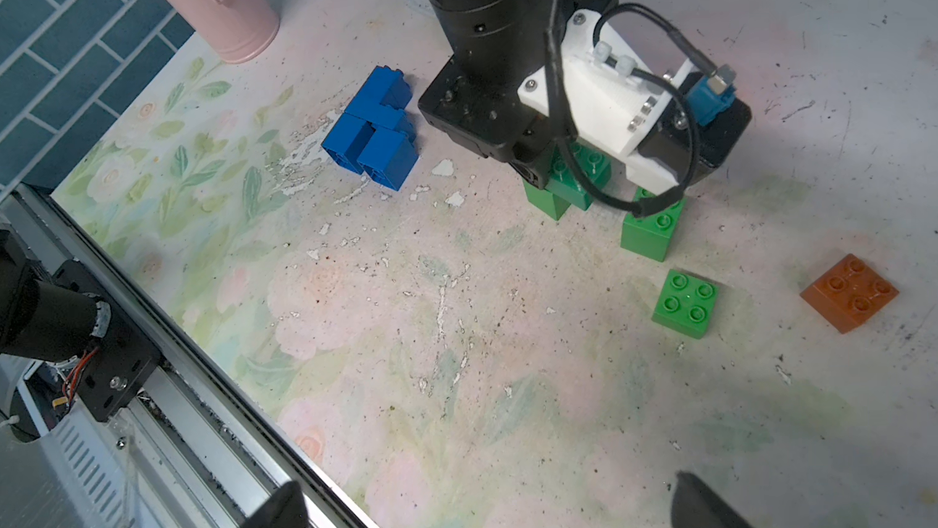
From the viewpoint of someone facing the lens, which side is the green square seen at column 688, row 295 on when compared to the orange square brick seen at column 849, row 293, right or left? Answer: right
Were the orange square brick seen at column 849, row 293 swapped with the green square, would the orange square brick seen at column 849, row 293 move toward the right side of the frame? Answer: no
